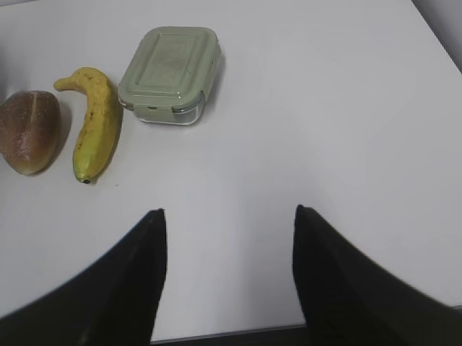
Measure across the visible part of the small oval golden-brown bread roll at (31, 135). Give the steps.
Physical span ≈ 10.2 cm
Edge pixels: (31, 91), (31, 174)
Apparent span = 174 − 91 = 83 px
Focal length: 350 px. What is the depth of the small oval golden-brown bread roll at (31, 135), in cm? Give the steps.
Depth = focal length × physical span / apparent span = 350 × 10.2 / 83 = 43.0 cm
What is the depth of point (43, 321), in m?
0.062
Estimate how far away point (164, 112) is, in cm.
40.4
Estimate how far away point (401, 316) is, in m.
0.063
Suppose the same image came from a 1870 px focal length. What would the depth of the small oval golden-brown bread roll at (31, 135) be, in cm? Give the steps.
Depth = focal length × physical span / apparent span = 1870 × 10.2 / 83 = 229.8 cm
